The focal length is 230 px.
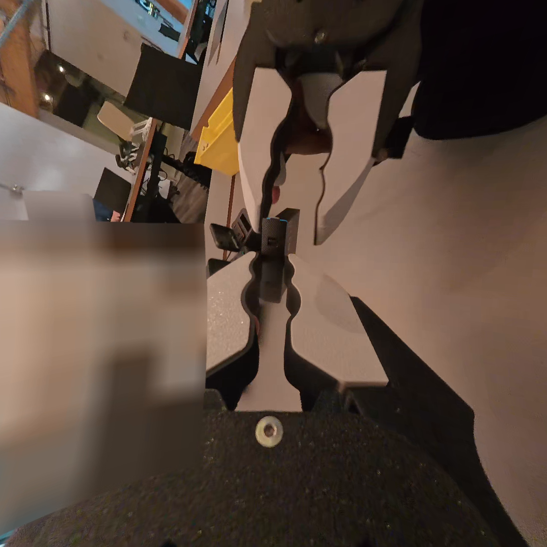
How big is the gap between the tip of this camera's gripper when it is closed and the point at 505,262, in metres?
0.178

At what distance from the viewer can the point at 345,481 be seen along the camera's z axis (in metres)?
0.042

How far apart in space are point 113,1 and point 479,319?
7.957 meters

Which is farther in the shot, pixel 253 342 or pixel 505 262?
pixel 505 262

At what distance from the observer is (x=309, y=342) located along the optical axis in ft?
0.244

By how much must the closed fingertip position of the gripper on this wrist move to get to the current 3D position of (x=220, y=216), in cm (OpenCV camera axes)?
(-14.6, -14.9, 49.4)

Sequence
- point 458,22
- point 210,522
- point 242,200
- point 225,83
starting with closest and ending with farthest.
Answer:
point 210,522
point 458,22
point 242,200
point 225,83

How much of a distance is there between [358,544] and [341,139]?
0.149m

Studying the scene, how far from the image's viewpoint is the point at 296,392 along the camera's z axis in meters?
0.294

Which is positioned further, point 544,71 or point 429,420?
point 544,71

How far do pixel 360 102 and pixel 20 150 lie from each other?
18.516 feet

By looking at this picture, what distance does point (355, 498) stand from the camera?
0.133 feet

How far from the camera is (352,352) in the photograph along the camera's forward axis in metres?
0.072

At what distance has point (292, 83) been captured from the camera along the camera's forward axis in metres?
0.143

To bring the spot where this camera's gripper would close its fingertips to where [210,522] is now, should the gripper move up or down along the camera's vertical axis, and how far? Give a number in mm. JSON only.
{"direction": "down", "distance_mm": 50}

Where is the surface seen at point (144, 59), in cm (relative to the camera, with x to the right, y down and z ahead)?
(-64.8, -107.7, 115.6)

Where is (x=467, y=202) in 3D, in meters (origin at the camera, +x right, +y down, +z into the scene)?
(0.169, -0.062, 0.200)

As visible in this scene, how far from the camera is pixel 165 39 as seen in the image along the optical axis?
16.319 feet

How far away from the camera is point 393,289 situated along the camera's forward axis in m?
0.231

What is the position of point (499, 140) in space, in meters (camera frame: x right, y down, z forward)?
(0.190, -0.112, 0.192)

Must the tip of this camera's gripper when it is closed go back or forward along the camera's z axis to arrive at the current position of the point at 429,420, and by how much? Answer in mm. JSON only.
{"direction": "back", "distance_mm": 88}

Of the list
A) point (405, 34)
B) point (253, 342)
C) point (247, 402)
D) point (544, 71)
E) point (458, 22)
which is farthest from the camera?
point (247, 402)

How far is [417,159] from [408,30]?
6.24 inches

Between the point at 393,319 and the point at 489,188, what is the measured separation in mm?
136

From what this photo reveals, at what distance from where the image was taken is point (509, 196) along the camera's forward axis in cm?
17.9

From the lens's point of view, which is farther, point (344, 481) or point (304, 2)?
point (304, 2)

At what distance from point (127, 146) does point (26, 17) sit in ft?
15.953
